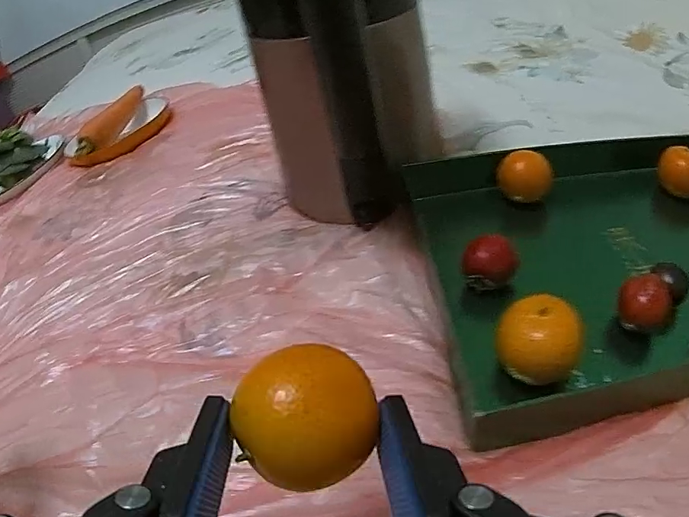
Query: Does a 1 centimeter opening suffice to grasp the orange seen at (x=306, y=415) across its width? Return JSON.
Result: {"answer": false}
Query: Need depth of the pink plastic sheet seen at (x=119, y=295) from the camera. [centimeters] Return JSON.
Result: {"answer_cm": 34.6}
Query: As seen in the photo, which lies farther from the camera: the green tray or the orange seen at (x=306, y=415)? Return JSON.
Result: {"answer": "green tray"}
